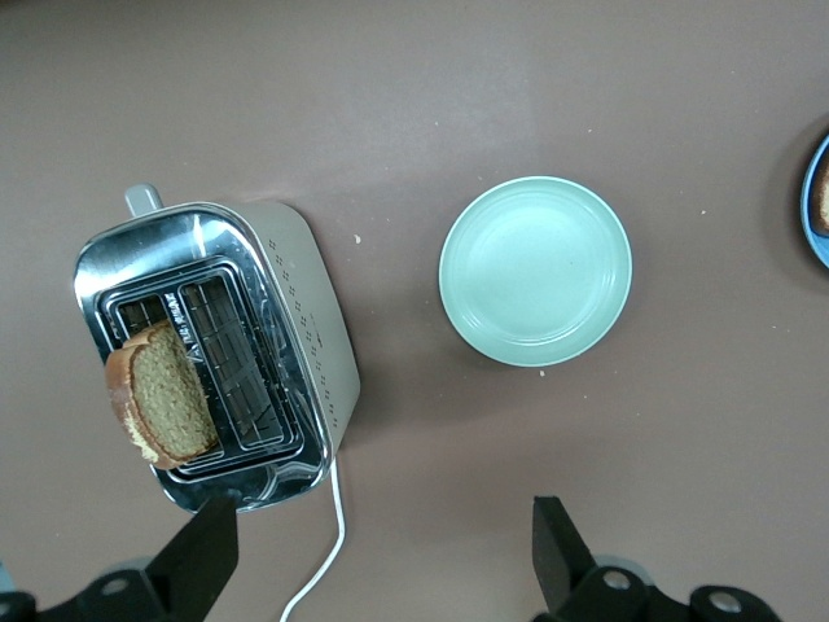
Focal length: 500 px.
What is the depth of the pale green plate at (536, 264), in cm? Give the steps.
Physical size ≈ 19.8 cm
Edges: (439, 271), (631, 271)
Apparent size = 631 - 439 = 192 px
Distance from the camera = focal length * physical size / apparent size = 500 * 19.8 / 192 = 51.6 cm
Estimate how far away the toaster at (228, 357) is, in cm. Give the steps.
Physical size ≈ 24.3 cm
Edges: (172, 206), (282, 499)
Apparent size = sqrt((282 - 172)^2 + (499 - 206)^2) = 313 px
Distance from the camera = focal length * physical size / apparent size = 500 * 24.3 / 313 = 38.8 cm
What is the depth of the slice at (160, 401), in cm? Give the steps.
Physical size ≈ 10.1 cm
Edges: (130, 339), (189, 459)
Apparent size = sqrt((189 - 130)^2 + (459 - 339)^2) = 134 px
Distance from the camera = focal length * physical size / apparent size = 500 * 10.1 / 134 = 37.7 cm
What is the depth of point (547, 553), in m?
0.134
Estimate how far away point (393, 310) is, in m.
0.557
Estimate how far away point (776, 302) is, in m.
0.541
